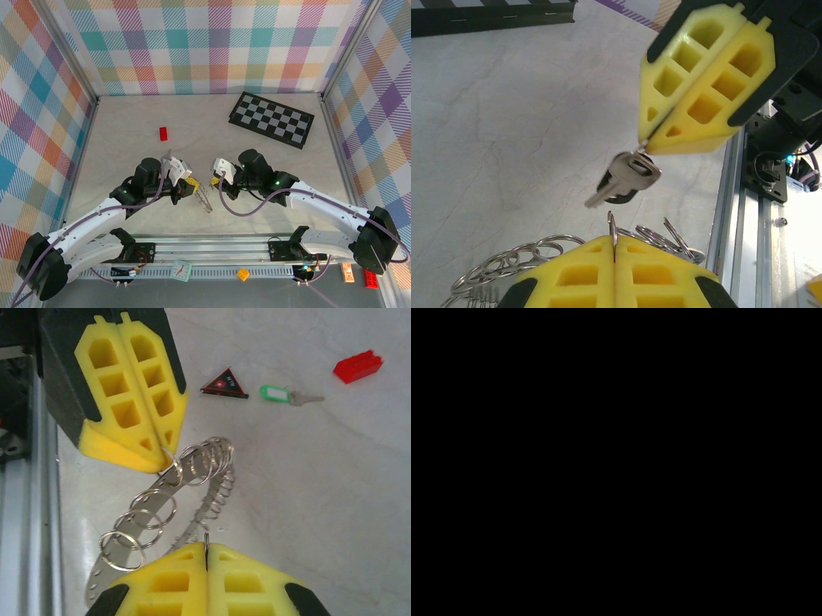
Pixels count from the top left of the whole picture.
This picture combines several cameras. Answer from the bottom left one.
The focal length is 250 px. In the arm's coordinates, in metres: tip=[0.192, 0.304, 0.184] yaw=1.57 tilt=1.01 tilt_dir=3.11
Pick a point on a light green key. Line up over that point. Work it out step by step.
Light green key: pixel (276, 393)
Going straight down, the gripper lands at: (198, 594)
Error right in the picture ≈ 0.110 m
Error up in the picture ≈ 0.256 m
Picture right, in the arm's axes = (cos(yaw), sin(yaw)) = (cos(1.57), sin(1.57)) = (0.001, 1.000)
Picture up, in the arm's axes = (-sin(yaw), cos(yaw)) = (-1.000, 0.001)
Move = error right * picture right + error up * picture up = 0.110 * (0.001, 1.000) + 0.256 * (-1.000, 0.001) = (-0.256, 0.110) m
New position = tip + move = (0.192, 0.304) + (-0.256, 0.110) = (-0.064, 0.414) m
Distance to move = sqrt((-0.256)^2 + 0.110^2) = 0.279 m
Lined up before moving (within 0.02 m)? 0.279 >= 0.02, so no
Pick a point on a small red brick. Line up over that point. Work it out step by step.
Small red brick: pixel (358, 365)
Going straight down, the gripper lands at: (198, 594)
Error right in the picture ≈ 0.234 m
Error up in the picture ≈ 0.298 m
Picture right, in the arm's axes = (cos(yaw), sin(yaw)) = (cos(1.57), sin(1.57)) = (0.001, 1.000)
Picture up, in the arm's axes = (-sin(yaw), cos(yaw)) = (-1.000, 0.001)
Move = error right * picture right + error up * picture up = 0.234 * (0.001, 1.000) + 0.298 * (-1.000, 0.001) = (-0.298, 0.234) m
New position = tip + move = (0.192, 0.304) + (-0.298, 0.234) = (-0.106, 0.538) m
Distance to move = sqrt((-0.298)^2 + 0.234^2) = 0.379 m
Lined up before moving (within 0.02 m)? 0.379 >= 0.02, so no
